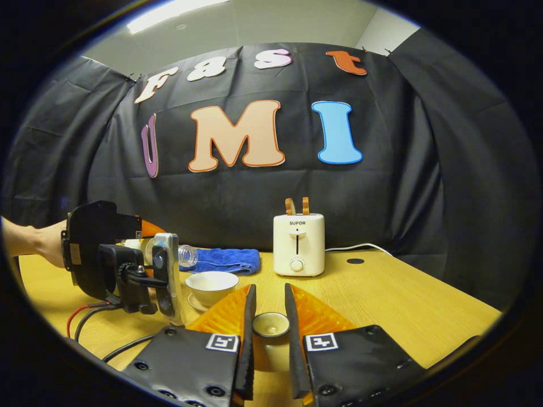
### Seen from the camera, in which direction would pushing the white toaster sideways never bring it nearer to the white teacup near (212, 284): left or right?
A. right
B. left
A. right

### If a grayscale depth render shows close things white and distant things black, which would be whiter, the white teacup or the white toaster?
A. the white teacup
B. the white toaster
A. the white teacup

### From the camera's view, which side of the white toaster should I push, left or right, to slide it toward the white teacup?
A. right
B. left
A. right

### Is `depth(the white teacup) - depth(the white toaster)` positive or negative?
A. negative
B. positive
A. negative

